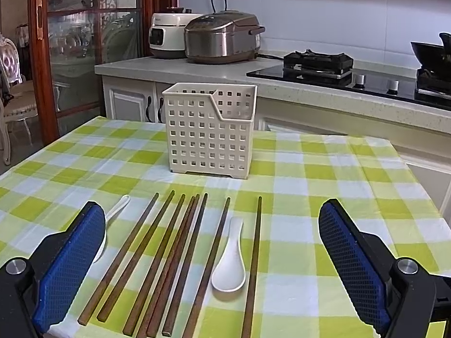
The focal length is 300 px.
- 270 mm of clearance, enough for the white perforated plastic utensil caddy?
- yes
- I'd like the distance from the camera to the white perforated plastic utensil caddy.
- ~479 mm
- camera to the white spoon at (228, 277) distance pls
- ~287 mm
